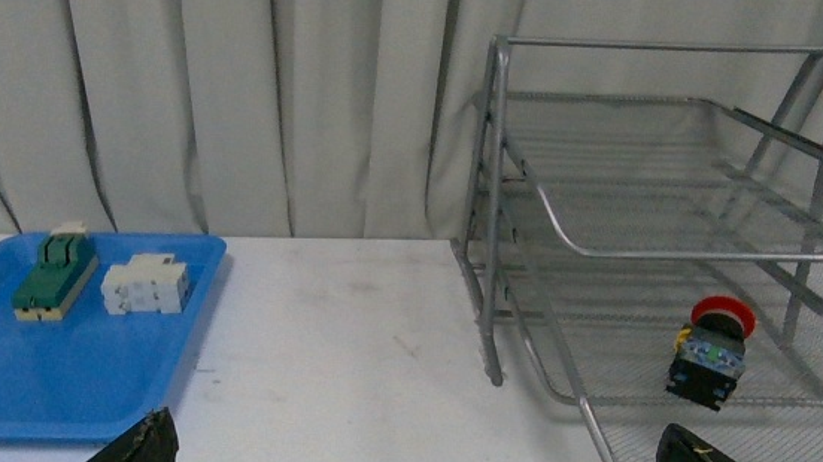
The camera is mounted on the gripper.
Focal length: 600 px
Q1. Which way is the button at pixel <713, 350>, left or right of the gripper jaws? Tell me briefly.
A1. Easy: right.

Q2. How far is it, along the gripper's heading, from the fingertips to the button at pixel <713, 350>? Tell me briefly.
A2. Approx. 21.9 centimeters.

